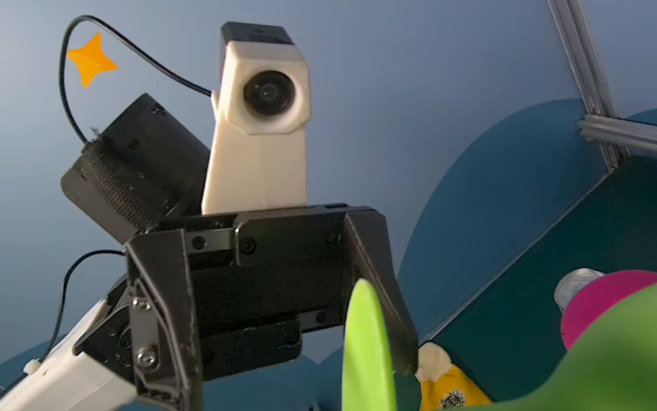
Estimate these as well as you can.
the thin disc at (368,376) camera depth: 104 mm
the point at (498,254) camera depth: 826 mm
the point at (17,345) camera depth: 683 mm
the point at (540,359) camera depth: 604 mm
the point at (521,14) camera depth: 701 mm
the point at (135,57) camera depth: 608 mm
